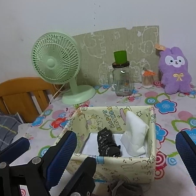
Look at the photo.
The camera's distance to the purple plush rabbit near (175, 73) comes out to 470mm.
Along the camera's viewing axis, the yellow cartoon-print fabric box near (127, 167) is 195mm out.
Along the optical axis, the point at (104, 0) is offset behind the white folded cloth near (135, 136) by 244mm.
The segment joining the purple plush rabbit near (175, 73) and the yellow cartoon-print fabric box near (127, 167) has a length of 440mm.
Out of the point at (189, 188) and the point at (59, 51), closest to the camera is the point at (189, 188).
